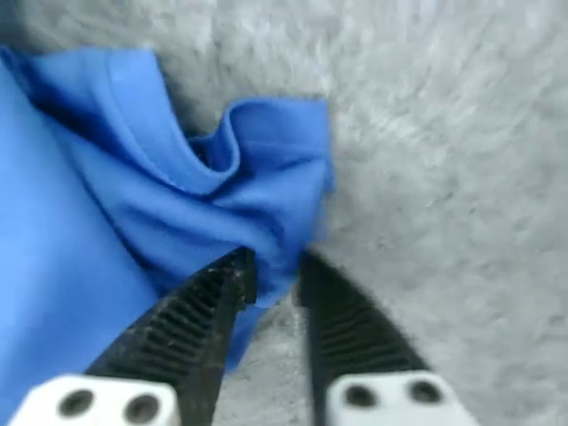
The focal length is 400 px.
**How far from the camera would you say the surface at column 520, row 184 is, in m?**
~0.120 m

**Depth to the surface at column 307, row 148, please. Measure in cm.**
~11.6 cm

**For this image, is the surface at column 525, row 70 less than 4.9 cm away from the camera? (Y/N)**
N

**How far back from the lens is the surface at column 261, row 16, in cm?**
~10.4 cm

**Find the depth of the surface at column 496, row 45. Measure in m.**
~0.103 m

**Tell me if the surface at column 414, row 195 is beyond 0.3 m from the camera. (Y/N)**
N

